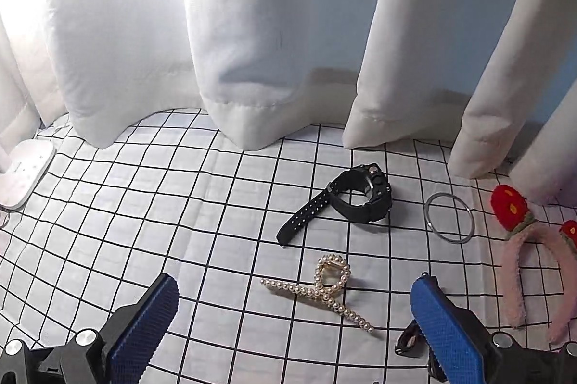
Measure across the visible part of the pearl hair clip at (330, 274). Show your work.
Physical span ≈ 4.7 cm
Endpoints: (319, 301), (339, 255)
Span in the image = √((339 − 319)² + (301 − 255)²) = 50 px
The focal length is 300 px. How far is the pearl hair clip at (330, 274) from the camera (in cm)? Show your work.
Distance from the camera = focal length × physical span / span in the image = 300 × 4.7 / 50 = 28.2 cm
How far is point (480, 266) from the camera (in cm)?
29.2
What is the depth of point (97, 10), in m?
0.239
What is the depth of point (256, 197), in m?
0.339
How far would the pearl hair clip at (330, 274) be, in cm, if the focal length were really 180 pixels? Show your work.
Distance from the camera = focal length × physical span / span in the image = 180 × 4.7 / 50 = 16.9 cm
